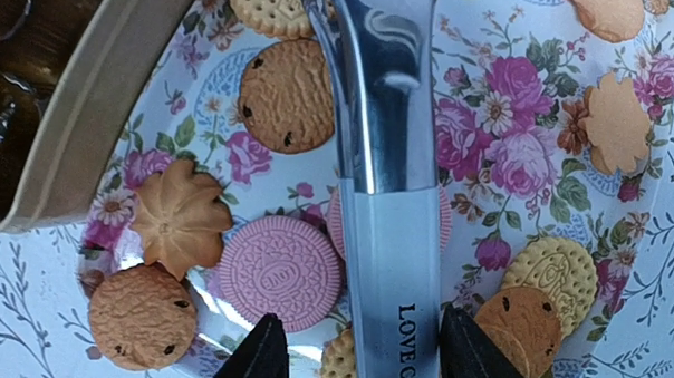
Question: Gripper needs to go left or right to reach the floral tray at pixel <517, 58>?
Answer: Right

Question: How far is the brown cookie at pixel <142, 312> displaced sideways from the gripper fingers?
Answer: Left 0.080 m

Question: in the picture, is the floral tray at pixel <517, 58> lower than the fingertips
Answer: No

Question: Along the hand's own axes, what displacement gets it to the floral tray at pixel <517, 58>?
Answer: Right 0.067 m, then up 0.052 m, then forward 0.088 m

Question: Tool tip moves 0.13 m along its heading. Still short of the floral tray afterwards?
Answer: No

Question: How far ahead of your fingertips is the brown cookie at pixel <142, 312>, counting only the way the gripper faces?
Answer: 0.013 m

